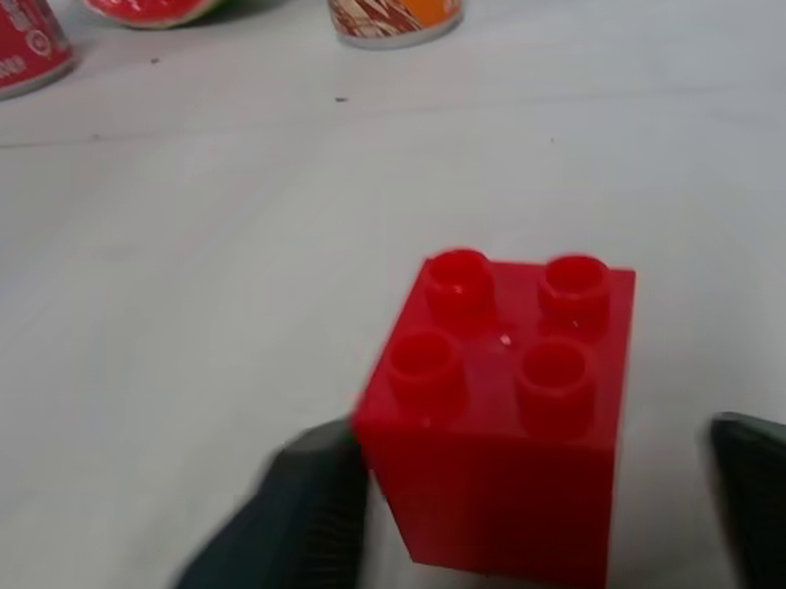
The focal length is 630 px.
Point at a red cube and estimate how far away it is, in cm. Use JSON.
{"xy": [486, 419], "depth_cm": 7.3}
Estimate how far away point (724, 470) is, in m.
0.09
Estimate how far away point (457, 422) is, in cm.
7.3
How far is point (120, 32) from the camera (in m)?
0.31
